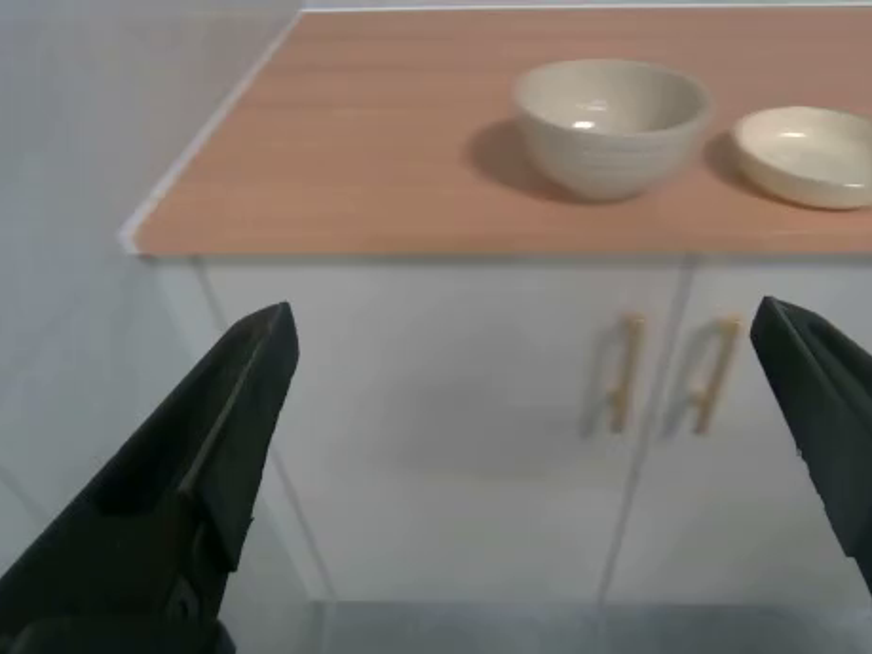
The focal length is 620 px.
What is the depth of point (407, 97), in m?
0.657
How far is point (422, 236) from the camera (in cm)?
45.2
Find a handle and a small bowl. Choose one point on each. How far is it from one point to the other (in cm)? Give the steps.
Handle: at (705, 398), depth: about 58.2 cm
Small bowl: at (612, 113), depth: about 52.3 cm
Difference in the image plane: about 26.4 cm
Depth difference = 58.2 - 52.3 = 5.9 cm
Distance = sqrt(difference in the image plane^2 + depth difference^2) = sqrt(26.4^2 + 5.9^2) = 27.1 cm
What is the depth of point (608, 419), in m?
0.623
